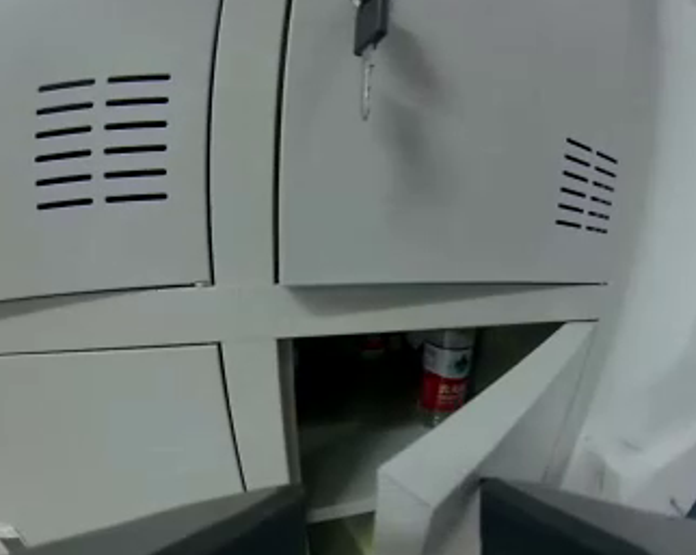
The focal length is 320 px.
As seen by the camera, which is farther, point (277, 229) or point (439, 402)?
point (439, 402)

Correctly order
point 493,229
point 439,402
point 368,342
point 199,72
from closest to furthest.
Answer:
point 199,72 < point 493,229 < point 439,402 < point 368,342

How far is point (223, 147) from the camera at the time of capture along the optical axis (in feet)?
0.488

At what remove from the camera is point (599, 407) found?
0.273 m

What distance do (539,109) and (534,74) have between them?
0.070 ft

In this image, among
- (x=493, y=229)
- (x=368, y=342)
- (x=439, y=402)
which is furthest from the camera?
(x=368, y=342)

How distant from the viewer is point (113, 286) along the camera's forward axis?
0.483 ft

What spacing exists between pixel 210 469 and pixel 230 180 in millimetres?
172

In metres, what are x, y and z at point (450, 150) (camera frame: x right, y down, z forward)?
(0.052, -0.068, 0.164)

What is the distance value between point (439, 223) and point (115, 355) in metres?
0.186

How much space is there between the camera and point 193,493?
0.180 metres

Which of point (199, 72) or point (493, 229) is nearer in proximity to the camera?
point (199, 72)

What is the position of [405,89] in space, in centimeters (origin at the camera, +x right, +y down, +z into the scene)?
(2.6, -9.3, 15.1)

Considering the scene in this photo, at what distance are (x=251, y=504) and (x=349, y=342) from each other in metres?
0.499

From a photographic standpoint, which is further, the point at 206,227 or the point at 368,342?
the point at 368,342

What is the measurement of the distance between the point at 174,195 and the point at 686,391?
17.58 inches

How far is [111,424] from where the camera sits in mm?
160

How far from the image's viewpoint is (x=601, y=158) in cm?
19.4

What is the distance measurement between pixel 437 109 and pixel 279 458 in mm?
225

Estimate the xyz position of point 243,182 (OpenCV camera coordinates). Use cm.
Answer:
(-5.0, -4.6, 15.4)

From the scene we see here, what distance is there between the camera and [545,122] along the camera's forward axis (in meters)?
0.175

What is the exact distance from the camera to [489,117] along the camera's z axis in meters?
0.165

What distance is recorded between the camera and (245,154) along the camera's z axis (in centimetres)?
15.2
